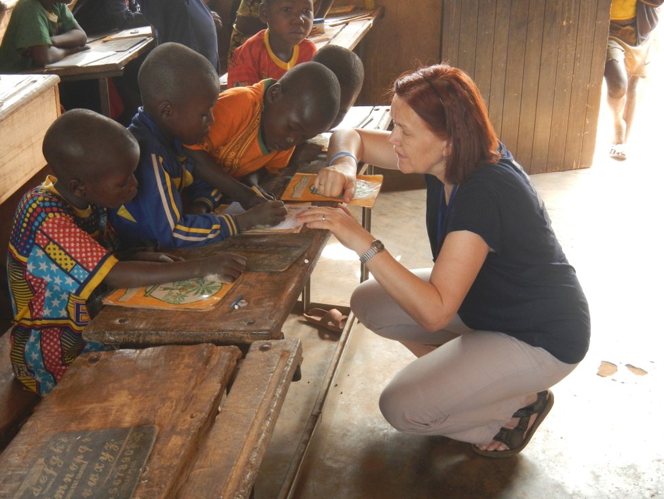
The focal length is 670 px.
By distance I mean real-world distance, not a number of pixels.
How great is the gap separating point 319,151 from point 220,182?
0.68 metres

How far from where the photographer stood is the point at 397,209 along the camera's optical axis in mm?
4883

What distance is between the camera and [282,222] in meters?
2.20

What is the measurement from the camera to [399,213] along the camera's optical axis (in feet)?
15.7

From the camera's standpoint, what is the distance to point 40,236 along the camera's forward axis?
1769mm

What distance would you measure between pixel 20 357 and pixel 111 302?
41 cm

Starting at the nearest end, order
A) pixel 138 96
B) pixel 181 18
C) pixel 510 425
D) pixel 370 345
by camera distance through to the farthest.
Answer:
pixel 510 425, pixel 370 345, pixel 181 18, pixel 138 96

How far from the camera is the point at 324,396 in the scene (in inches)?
102

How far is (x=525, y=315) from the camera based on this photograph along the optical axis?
86.2 inches

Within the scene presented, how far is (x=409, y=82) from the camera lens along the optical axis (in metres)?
2.11

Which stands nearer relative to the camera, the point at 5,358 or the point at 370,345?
the point at 5,358

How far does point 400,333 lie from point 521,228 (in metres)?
0.78

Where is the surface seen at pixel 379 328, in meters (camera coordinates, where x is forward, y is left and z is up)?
(2.68, -0.19, -0.32)

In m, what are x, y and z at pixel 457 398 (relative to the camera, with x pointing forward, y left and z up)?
(2.19, -0.41, -0.49)

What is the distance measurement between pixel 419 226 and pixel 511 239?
248 centimetres

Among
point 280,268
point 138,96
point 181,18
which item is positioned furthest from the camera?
point 138,96

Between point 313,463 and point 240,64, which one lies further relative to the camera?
point 240,64

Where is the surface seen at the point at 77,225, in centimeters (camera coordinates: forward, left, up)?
(188, 71, 7)

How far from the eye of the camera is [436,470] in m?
2.43

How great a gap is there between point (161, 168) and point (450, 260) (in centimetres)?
92

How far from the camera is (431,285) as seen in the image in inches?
80.1

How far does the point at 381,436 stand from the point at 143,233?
4.00ft

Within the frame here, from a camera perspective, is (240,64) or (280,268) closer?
(280,268)
